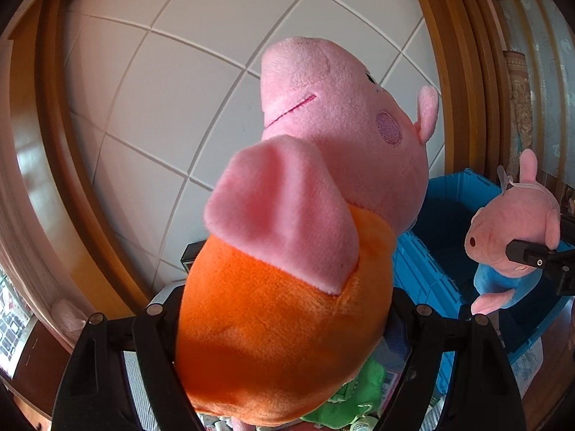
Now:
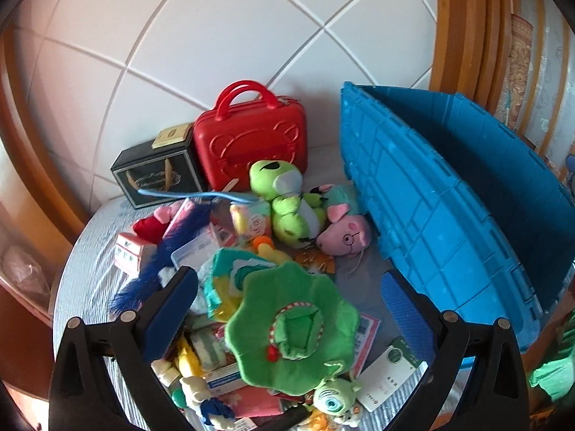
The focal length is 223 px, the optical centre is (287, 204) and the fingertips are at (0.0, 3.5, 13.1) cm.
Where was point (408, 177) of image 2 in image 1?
[414, 274]
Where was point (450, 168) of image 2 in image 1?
[437, 266]
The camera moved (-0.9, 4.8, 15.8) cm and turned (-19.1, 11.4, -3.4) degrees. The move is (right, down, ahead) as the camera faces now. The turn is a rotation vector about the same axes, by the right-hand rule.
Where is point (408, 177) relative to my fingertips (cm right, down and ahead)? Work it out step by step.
Same point in image 1: (414, 274)
Lens distortion: too large to triangulate
Estimated depth ≈ 27.6 cm
Right of the camera ≈ 16.8 cm
Down from the camera ≈ -3.8 cm
From the fingertips = (right, down, depth) − fingertips = (16.8, -3.8, 27.6) − (0.0, 3.5, 13.1) = (16.8, -7.3, 14.5) cm
Between the fingers? no
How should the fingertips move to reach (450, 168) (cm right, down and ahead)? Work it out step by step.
Same point in image 1: (437, 266)
Lens distortion: noticeable, but triangulation still works here
Without the rotation = (437, 266) rotated by (19.1, -11.4, 3.4) degrees = (374, 194)
Parallax in x = 374 − 450 = -76 px
Pixels from centre = 374 − 287 = 87 px
Depth = (focal length × move right − pixels from centre × move ahead) / parallax = (223 × (-0.9) − 87 × 15.8) / (-76) = (-200.7 − 1374.6) / (-76) = -1575.3 / (-76) = 20.7 cm
Right of the camera ≈ 19.0 cm
Down from the camera ≈ -4.2 cm
From the fingertips = (right, down, depth) − fingertips = (19.0, -4.2, 20.7) − (0.0, 3.5, 13.1) = (19.0, -7.7, 7.6) cm
Between the fingers? no
